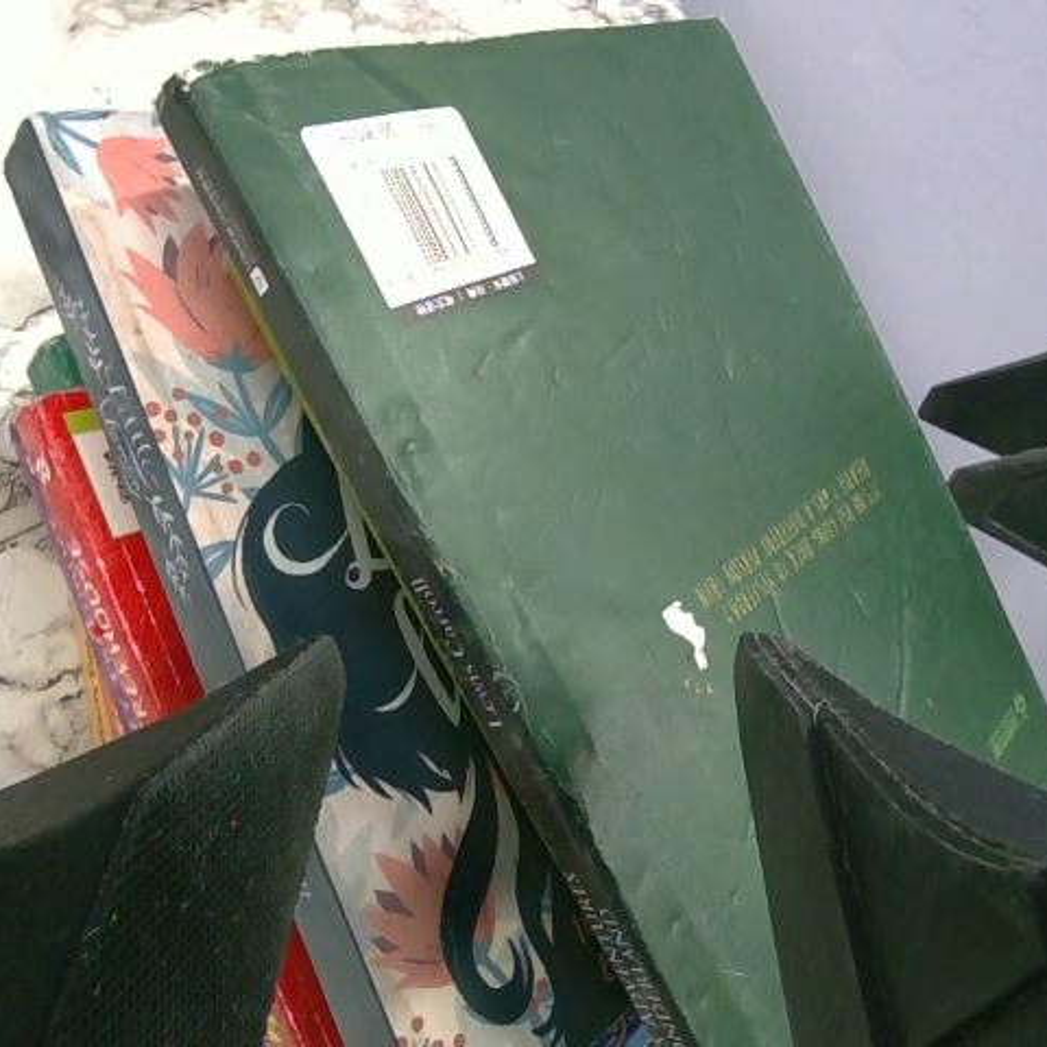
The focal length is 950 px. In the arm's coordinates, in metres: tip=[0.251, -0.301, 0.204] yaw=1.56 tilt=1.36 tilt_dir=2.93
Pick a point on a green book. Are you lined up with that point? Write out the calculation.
Green book: at (576, 347)
Spot straight below the gripper: (518, 658)
Gap right in the picture ≈ 0.007 m
Gap up in the picture ≈ 0.059 m
Picture right, in the arm's axes = (cos(yaw), sin(yaw)) = (cos(1.56), sin(1.56)) = (0.011, 1.000)
Picture up, in the arm's axes = (-sin(yaw), cos(yaw)) = (-1.000, 0.011)
Move = gap right · picture right + gap up · picture up = 0.007 · (0.011, 1.000) + 0.059 · (-1.000, 0.011) = (-0.059, 0.008) m
Goal = tip + move = (0.251, -0.301) + (-0.059, 0.008) = (0.192, -0.293) m
Length of the move = √((-0.059)² + 0.008²) = 0.060 m
Lined up (within 0.02 m)? 0.060 ≥ 0.02, so no
